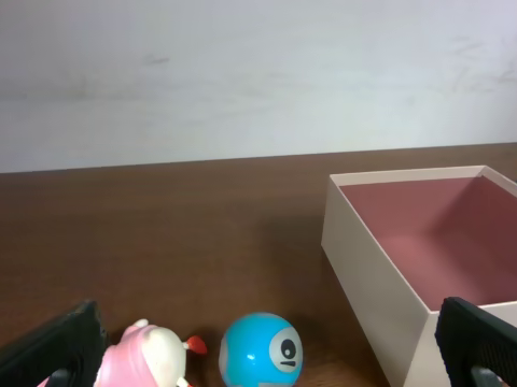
1. Tell me the x, y and z of the pink duck toy as seen from the camera, in metres, with x right, y down, z forward.
[-0.082, 0.108, 0.228]
2. Taking the point where the gripper's fingers meet when closed as the origin, give the x, y, z location of the blue ball in metres along the camera axes, x right, y down, z forward.
[-0.008, 0.067, 0.130]
